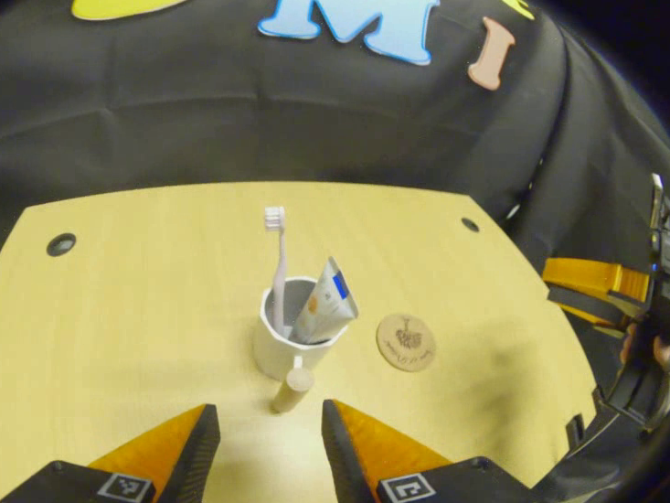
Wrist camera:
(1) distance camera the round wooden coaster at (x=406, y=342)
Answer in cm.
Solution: around 39.2cm
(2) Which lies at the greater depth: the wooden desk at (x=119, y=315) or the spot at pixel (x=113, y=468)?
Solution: the wooden desk at (x=119, y=315)
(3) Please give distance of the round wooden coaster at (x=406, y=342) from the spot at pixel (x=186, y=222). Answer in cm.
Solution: around 41.6cm
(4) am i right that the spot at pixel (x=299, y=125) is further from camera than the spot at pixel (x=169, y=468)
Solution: yes
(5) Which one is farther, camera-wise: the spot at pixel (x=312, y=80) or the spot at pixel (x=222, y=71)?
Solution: the spot at pixel (x=312, y=80)
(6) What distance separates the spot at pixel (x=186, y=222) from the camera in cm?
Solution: around 45.4cm
